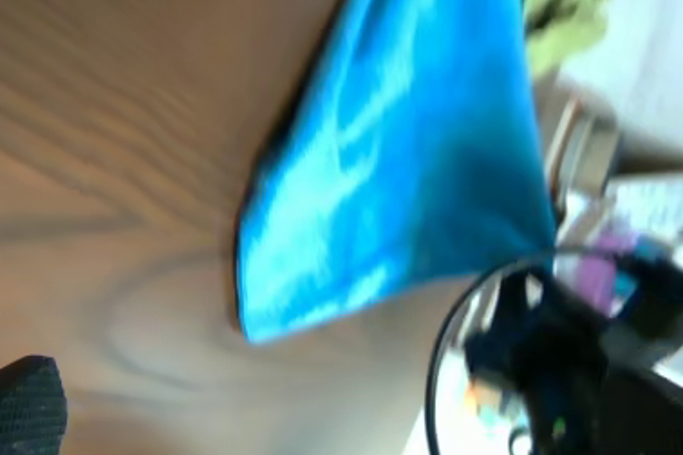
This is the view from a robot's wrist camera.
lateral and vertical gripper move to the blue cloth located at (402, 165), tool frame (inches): right 1.9, down 3.2
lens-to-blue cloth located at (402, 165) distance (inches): 14.6
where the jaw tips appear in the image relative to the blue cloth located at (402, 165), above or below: below
